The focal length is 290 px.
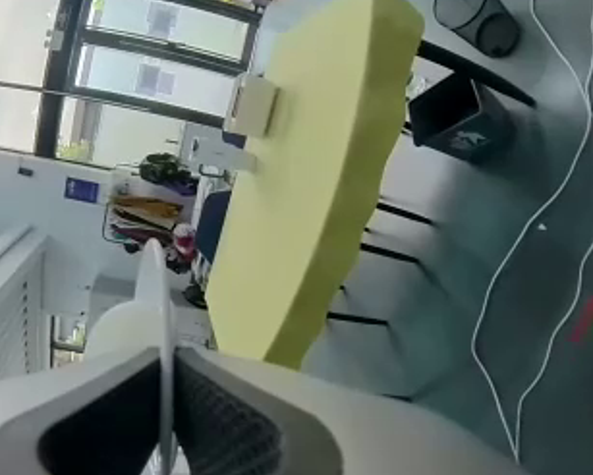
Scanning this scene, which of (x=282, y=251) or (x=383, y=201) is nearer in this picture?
(x=282, y=251)

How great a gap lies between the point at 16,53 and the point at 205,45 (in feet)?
9.012

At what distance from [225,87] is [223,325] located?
12.002ft

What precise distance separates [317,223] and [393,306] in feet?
2.828

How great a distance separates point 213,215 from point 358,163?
87.4cm

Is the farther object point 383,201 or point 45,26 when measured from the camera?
point 45,26

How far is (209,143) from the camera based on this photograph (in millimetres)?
994

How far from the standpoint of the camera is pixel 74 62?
269.0cm

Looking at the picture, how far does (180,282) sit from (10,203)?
9.329ft

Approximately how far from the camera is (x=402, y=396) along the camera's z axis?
3.991 feet

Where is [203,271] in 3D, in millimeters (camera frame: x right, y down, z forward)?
(-960, 375, 3021)

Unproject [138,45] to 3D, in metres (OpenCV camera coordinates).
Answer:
(-1.904, -2.611, 3.009)

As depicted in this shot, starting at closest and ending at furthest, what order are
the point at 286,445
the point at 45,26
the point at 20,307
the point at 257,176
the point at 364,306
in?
the point at 286,445 → the point at 257,176 → the point at 364,306 → the point at 45,26 → the point at 20,307

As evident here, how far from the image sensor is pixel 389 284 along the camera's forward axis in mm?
1432

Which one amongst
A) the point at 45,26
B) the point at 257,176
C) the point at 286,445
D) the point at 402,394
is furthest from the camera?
the point at 45,26

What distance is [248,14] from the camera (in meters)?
3.478

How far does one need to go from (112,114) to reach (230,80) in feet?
5.746

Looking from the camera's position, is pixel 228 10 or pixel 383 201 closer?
pixel 383 201

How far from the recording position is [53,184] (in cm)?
288.4

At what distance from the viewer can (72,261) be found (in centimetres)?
336.4

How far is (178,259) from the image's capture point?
3.441 meters

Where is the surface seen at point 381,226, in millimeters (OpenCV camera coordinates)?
(421, -49, 1535)

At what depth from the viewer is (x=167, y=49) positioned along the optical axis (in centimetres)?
320.0
